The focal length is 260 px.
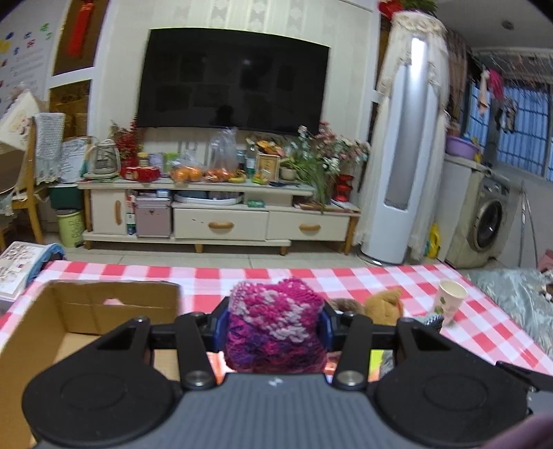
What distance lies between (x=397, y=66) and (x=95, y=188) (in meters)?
1.822

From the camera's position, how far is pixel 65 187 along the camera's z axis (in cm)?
108.9

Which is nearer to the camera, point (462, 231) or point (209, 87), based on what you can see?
point (209, 87)

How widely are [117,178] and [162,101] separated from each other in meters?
0.502

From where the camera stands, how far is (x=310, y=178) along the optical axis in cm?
148.3

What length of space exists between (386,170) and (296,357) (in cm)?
149.7

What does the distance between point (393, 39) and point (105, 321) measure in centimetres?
187.0

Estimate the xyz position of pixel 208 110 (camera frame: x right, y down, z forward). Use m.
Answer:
(-0.377, -0.754, 1.296)

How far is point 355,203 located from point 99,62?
1938 mm

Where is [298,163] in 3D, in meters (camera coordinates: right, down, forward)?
(0.137, -0.471, 1.490)

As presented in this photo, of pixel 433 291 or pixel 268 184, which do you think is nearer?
pixel 433 291

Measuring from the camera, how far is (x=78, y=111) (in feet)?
3.687

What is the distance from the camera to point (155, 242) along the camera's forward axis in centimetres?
127.9

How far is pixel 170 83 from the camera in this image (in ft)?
3.859

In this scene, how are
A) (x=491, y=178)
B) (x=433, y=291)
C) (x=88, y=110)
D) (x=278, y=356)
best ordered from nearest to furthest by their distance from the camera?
(x=278, y=356) → (x=433, y=291) → (x=88, y=110) → (x=491, y=178)

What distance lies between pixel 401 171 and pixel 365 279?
3.590 feet

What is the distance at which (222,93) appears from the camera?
127.0 centimetres

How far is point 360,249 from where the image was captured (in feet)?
5.443

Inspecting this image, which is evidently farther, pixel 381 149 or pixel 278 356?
pixel 381 149

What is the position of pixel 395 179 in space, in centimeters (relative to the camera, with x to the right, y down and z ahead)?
(71.4, -37.9, 138.8)

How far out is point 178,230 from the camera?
128.2 cm

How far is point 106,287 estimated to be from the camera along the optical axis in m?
0.269

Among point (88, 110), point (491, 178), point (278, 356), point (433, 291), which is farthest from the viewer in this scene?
point (491, 178)
